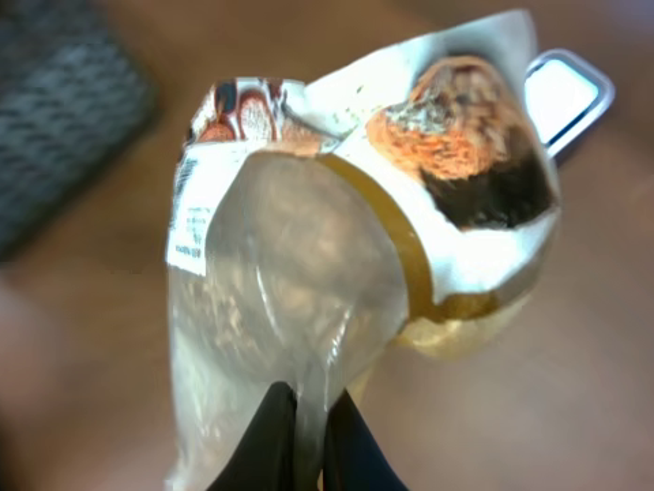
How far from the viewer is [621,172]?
471 mm

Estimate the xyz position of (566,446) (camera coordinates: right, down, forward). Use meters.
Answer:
(0.211, 0.178, 0.390)

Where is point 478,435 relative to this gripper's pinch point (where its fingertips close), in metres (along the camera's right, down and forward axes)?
(0.141, 0.141, 0.313)

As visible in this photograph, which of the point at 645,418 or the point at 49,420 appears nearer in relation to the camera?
the point at 645,418

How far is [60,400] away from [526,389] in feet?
1.68

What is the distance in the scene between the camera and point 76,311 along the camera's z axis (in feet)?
1.81

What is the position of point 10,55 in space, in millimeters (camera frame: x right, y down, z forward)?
(-302, -182, 413)

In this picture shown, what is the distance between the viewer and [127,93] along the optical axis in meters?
0.54

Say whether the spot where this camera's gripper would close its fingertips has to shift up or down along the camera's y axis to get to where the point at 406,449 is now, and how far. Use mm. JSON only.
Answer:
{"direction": "down", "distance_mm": 157}

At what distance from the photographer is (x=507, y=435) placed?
1.321 ft

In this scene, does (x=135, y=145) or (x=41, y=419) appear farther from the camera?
(x=135, y=145)

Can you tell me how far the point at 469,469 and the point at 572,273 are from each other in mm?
215

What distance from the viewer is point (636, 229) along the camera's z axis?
0.45 m

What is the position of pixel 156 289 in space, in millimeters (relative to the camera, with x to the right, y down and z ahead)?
(-209, 54, 538)

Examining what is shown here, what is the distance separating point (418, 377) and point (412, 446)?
0.06 m

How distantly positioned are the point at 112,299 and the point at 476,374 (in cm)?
43.2

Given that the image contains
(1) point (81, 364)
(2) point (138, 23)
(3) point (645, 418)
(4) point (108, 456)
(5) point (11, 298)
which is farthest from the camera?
(2) point (138, 23)

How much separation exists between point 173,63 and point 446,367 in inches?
23.20

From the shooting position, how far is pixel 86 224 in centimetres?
60.0

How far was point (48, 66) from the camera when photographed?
17.57 inches

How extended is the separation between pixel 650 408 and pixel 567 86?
0.998 feet

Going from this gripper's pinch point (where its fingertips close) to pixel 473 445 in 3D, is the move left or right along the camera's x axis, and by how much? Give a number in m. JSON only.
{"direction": "right", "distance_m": 0.136}

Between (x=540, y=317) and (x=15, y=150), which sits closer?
(x=540, y=317)

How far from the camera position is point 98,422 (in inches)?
19.39

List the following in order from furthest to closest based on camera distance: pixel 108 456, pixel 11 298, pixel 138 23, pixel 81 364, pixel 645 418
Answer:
pixel 138 23 → pixel 11 298 → pixel 81 364 → pixel 108 456 → pixel 645 418

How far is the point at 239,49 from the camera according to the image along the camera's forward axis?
658mm

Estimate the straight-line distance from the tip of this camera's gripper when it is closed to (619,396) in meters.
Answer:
0.41
